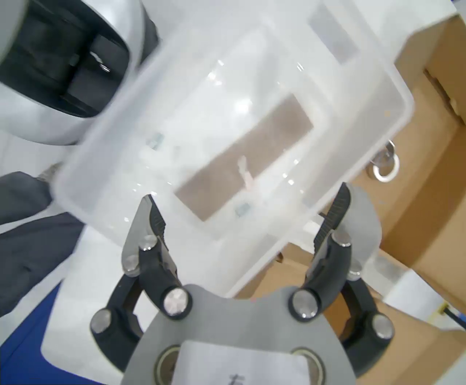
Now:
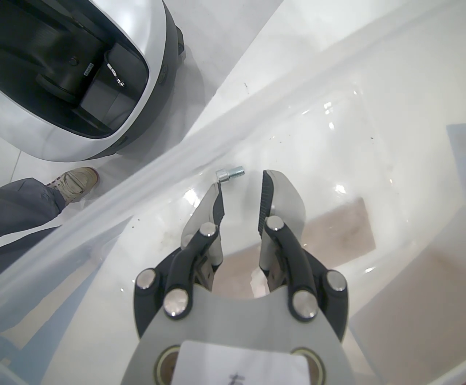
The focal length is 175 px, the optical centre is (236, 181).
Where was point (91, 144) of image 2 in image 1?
[81, 124]
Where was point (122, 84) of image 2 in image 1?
[107, 69]
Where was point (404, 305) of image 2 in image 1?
[337, 167]
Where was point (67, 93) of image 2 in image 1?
[54, 81]
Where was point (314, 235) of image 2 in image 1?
[266, 122]
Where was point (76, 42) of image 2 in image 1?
[62, 35]
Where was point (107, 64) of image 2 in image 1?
[91, 53]
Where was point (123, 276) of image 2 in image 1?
[135, 168]
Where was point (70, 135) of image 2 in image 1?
[63, 115]
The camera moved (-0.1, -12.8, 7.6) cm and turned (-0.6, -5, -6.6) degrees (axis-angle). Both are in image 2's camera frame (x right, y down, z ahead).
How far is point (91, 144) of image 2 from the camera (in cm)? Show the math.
Match in image 1: (81, 124)
Lens distortion: too large to triangulate
Depth ≈ 45.9 cm
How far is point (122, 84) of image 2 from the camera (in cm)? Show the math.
Match in image 1: (107, 69)
Lens distortion: too large to triangulate
Depth ≈ 47.9 cm
